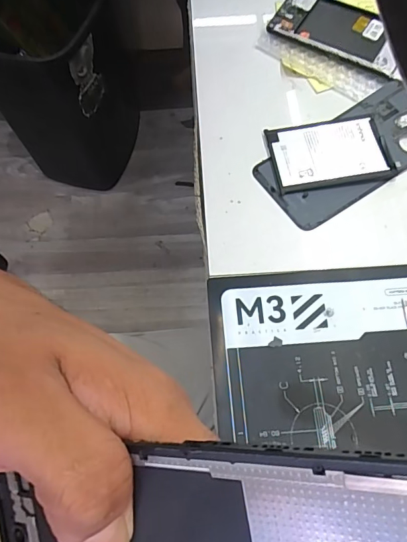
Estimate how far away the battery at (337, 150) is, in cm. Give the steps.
Edge pixels: (271, 162), (383, 146)
Actual span: about 9.4 cm
Span in the image = sqrt((383 - 271)^2 + (162 - 146)^2) = 113 px
Focal length: about 420 px
Distance = focal length * actual span / span in the image = 420 * 9.4 / 113 = 34.9 cm
